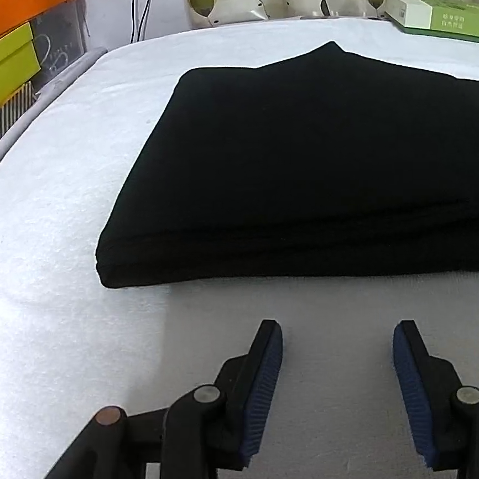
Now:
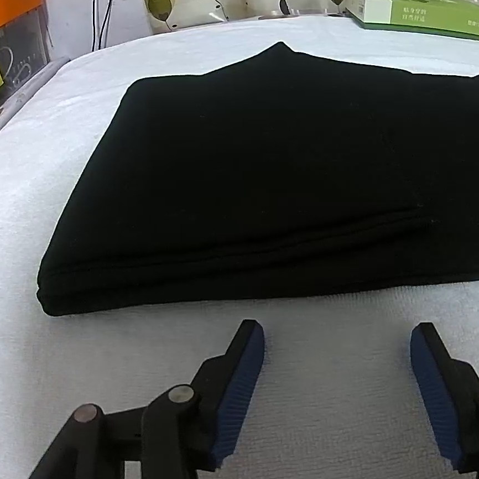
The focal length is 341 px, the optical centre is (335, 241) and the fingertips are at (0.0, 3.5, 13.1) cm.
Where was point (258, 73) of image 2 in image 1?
[310, 69]
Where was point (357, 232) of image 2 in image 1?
[414, 219]
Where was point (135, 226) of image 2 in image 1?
[200, 203]
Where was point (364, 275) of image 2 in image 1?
[416, 260]
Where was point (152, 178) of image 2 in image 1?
[216, 159]
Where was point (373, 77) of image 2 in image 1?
[420, 80]
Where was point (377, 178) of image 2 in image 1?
[431, 171]
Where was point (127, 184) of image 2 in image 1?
[190, 163]
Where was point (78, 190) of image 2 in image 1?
[137, 168]
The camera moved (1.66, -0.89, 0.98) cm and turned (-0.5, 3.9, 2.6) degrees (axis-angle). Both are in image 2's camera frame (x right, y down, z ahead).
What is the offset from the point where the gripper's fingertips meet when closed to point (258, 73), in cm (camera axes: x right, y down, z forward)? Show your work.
Match in image 1: (310, 69)
Lens distortion: too large to triangulate
Depth ≈ 23.4 cm
Right of the camera ≈ -5.9 cm
Down from the camera ≈ -12.9 cm
Offset = (right, down, depth) - fingertips = (-5.9, -12.9, 23.4) - (0.0, 3.5, 13.1) = (-5.9, -16.4, 10.3) cm
Between the fingers? no
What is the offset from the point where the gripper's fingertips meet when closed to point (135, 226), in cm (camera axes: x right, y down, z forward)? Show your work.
Match in image 1: (200, 203)
Lens distortion: too large to triangulate
Depth ≈ 14.3 cm
Right of the camera ≈ -9.5 cm
Down from the camera ≈ -0.7 cm
Offset = (right, down, depth) - fingertips = (-9.5, -0.7, 14.3) - (0.0, 3.5, 13.1) = (-9.5, -4.2, 1.2) cm
Between the fingers? no
